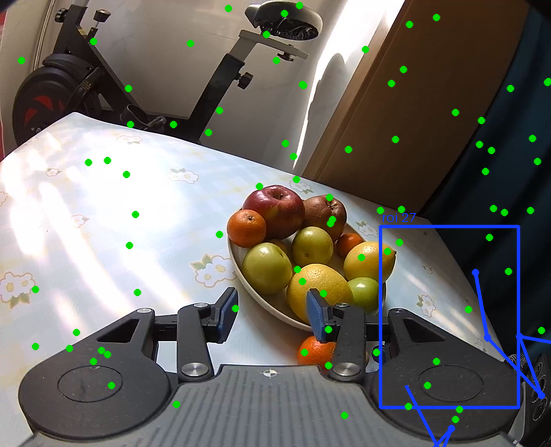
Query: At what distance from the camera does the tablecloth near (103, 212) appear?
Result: 243 millimetres
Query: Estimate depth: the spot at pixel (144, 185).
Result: 300 millimetres
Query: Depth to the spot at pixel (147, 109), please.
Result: 901 millimetres
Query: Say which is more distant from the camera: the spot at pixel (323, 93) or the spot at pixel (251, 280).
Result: The spot at pixel (323, 93)
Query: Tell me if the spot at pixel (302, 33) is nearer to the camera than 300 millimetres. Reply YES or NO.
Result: NO
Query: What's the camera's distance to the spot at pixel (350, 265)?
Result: 279 millimetres
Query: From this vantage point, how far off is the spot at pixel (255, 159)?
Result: 1130 millimetres
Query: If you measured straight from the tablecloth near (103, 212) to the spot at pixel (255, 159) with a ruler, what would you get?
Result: 947 millimetres
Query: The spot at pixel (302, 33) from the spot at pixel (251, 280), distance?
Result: 678 millimetres
